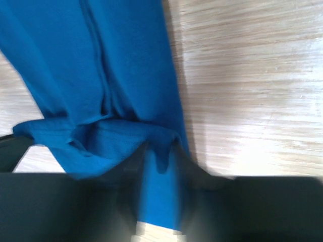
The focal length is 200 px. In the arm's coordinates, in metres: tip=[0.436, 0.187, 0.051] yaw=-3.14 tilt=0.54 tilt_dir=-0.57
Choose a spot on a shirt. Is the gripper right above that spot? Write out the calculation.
Shirt: pixel (116, 60)
Going straight down, the gripper lands at: (158, 144)
Offset right in the image ≈ -0.040 m
Offset up in the image ≈ 0.054 m
Image right, in the arm's axes = (cos(yaw), sin(yaw)) = (cos(-3.14), sin(-3.14)) = (-1.000, -0.002)
Image up, in the arm's axes = (-sin(yaw), cos(yaw)) = (0.002, -1.000)
Move = offset right × image right + offset up × image up = -0.040 × (-1.000, -0.002) + 0.054 × (0.002, -1.000) = (0.040, -0.054) m
Target = tip + move = (0.436, 0.187) + (0.040, -0.054) = (0.476, 0.133) m
Length of the move = √(0.040² + (-0.054)²) = 0.067 m
Lined up (within 0.02 m)? 0.067 ≥ 0.02, so no
